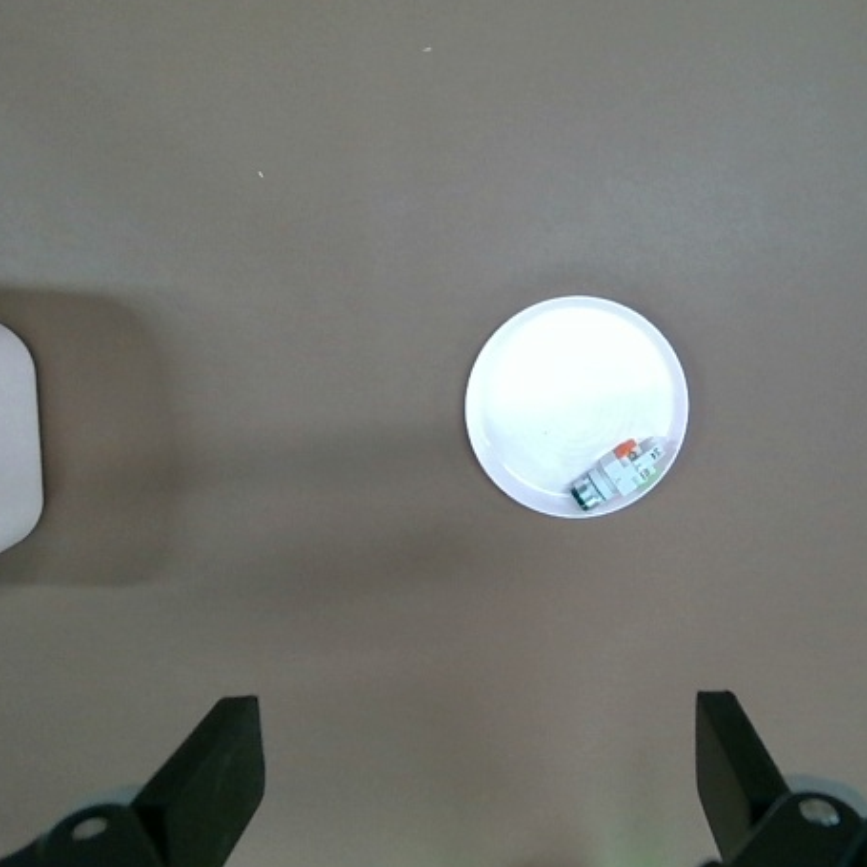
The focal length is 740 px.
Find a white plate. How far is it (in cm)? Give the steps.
Pixel: (576, 404)
Edges: (465, 407), (688, 407)
Span in pixels = 688 - 465 = 223 px
True span ~ 18.5 cm
Depth = focal length * true span / span in pixels = 740 * 18.5 / 223 = 61.4 cm
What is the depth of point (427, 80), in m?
0.584
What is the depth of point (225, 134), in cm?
59.0
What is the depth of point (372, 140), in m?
0.591
